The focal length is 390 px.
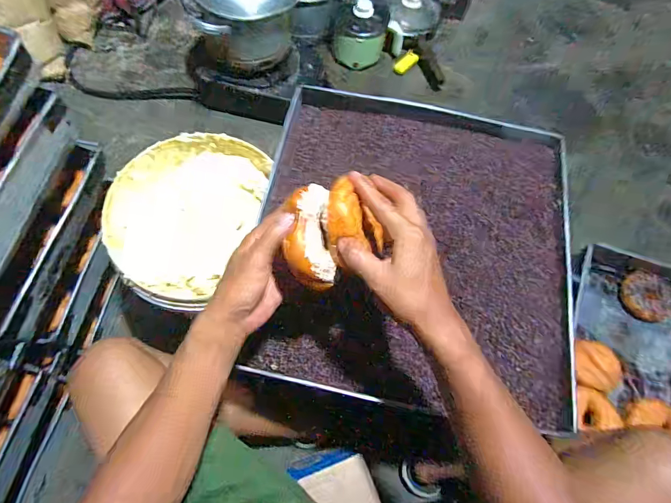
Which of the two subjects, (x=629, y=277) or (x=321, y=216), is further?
(x=629, y=277)

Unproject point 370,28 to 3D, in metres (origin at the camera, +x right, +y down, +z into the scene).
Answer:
(0.108, -0.703, 1.229)

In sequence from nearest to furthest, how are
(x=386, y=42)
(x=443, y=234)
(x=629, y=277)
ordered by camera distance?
1. (x=443, y=234)
2. (x=629, y=277)
3. (x=386, y=42)

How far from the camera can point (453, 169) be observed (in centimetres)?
64.5

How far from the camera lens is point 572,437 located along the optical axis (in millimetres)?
483

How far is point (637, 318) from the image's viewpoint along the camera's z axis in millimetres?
800

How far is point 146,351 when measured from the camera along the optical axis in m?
0.600

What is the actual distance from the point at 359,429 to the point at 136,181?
57.9 centimetres

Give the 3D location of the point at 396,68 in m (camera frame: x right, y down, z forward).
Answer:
(0.201, -0.618, 1.323)

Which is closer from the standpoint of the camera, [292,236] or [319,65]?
[292,236]

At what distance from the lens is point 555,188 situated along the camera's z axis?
636 millimetres

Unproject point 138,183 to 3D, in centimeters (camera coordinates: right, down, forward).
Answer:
(-35.1, -12.0, 67.3)

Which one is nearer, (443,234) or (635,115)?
(443,234)

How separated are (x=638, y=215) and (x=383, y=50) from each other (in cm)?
97.9

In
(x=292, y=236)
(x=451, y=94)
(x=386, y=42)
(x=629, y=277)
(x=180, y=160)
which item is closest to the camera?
(x=292, y=236)

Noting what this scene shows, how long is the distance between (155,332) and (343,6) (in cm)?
110.4

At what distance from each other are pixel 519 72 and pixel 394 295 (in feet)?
5.324

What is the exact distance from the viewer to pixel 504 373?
527 mm

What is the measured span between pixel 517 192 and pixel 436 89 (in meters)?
0.909

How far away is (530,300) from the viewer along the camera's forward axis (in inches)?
22.14

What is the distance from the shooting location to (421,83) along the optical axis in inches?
54.28

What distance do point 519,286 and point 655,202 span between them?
1028mm

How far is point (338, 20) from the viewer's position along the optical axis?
1208 millimetres
